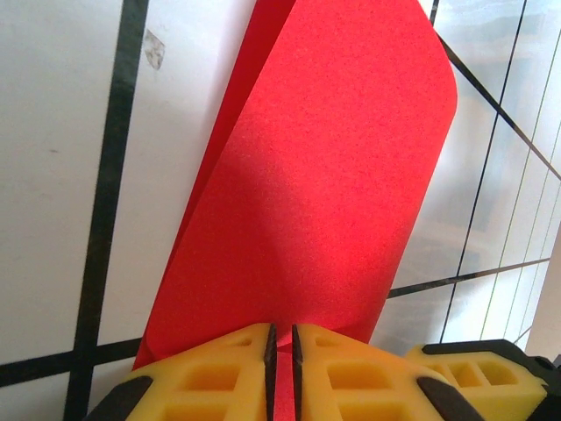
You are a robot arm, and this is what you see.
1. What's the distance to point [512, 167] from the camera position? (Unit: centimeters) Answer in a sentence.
From where the picture was taken, point [512, 167] is about 24.0 centimeters away.
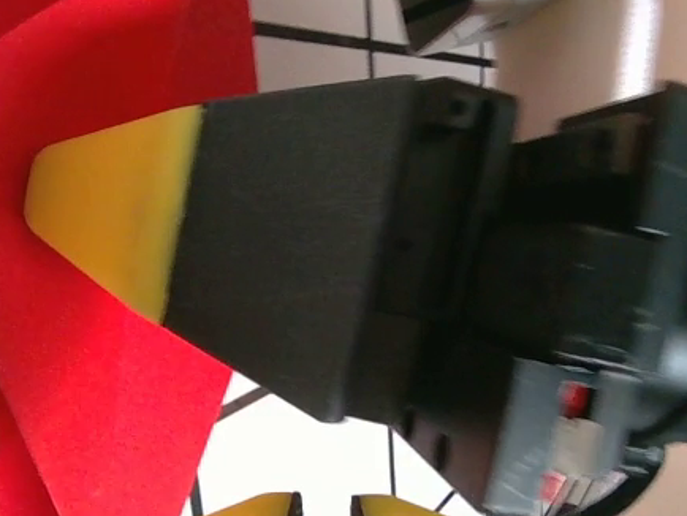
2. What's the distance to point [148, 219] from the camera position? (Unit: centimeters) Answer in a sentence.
From where the picture was taken, point [148, 219] is about 9.7 centimeters away.
